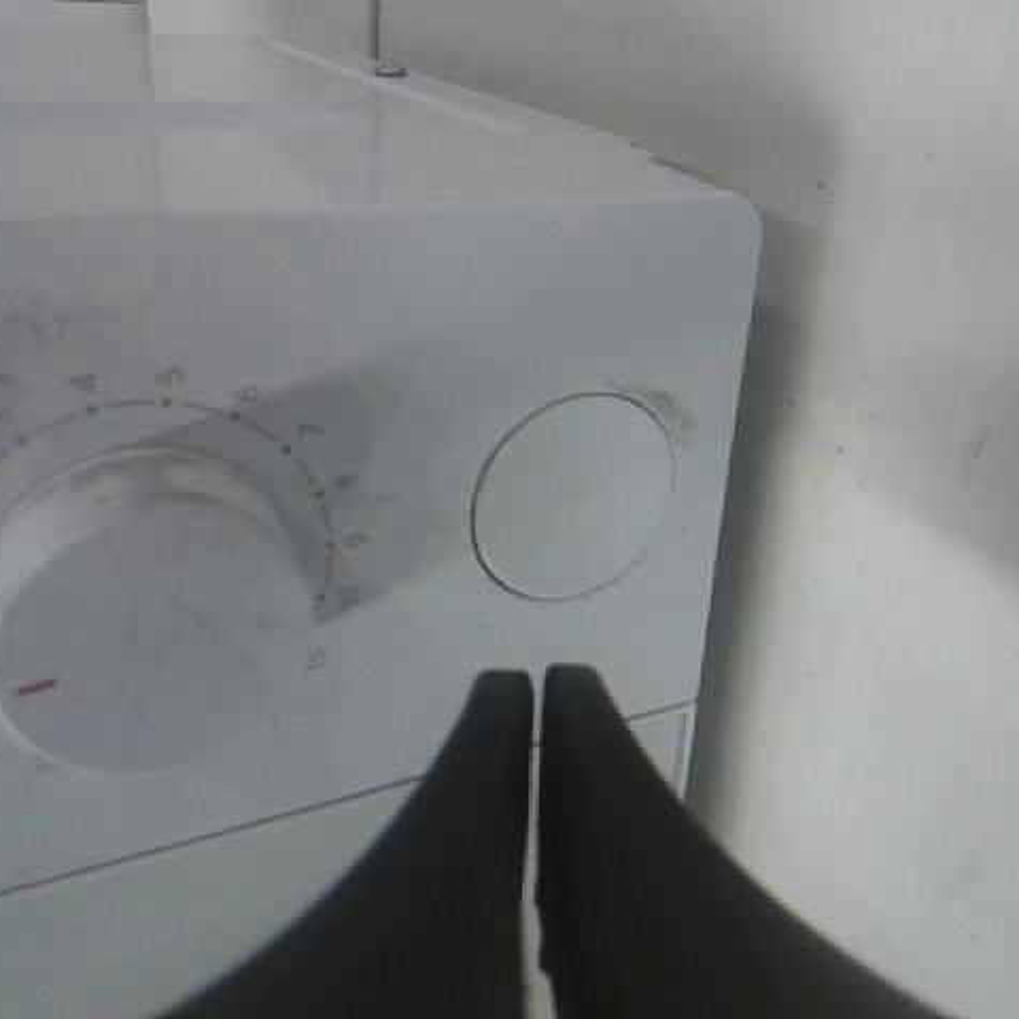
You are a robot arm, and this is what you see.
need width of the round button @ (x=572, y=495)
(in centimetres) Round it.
4 cm
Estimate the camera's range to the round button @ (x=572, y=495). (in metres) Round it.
About 0.16 m.
